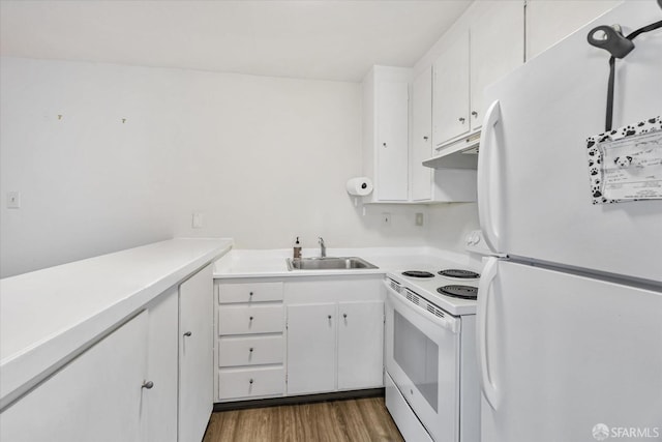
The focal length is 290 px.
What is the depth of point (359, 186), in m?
2.361
